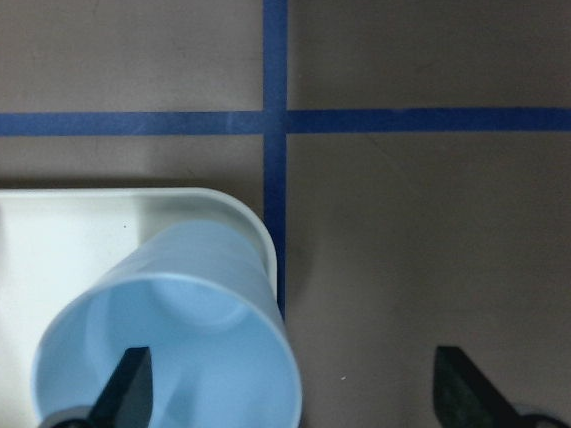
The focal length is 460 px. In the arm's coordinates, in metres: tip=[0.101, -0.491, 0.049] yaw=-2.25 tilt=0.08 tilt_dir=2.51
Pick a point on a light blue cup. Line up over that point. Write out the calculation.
Light blue cup: at (191, 297)
Where the gripper would land: (297, 356)
Error right in the picture ≈ -0.045 m
Error up in the picture ≈ -0.002 m
Picture right, in the arm's axes = (cos(yaw), sin(yaw)) = (cos(-2.25), sin(-2.25)) = (-0.628, -0.778)
Picture up, in the arm's axes = (-sin(yaw), cos(yaw)) = (0.778, -0.628)
Move = error right × picture right + error up × picture up = -0.045 × (-0.628, -0.778) + (-0.002) × (0.778, -0.628) = (0.027, 0.036) m
New position = tip + move = (0.101, -0.491) + (0.027, 0.036) = (0.128, -0.455) m
Length of the move = √(0.027² + 0.036²) = 0.045 m
Lined up already (within 0.02 m)? 0.045 ≥ 0.02, so no
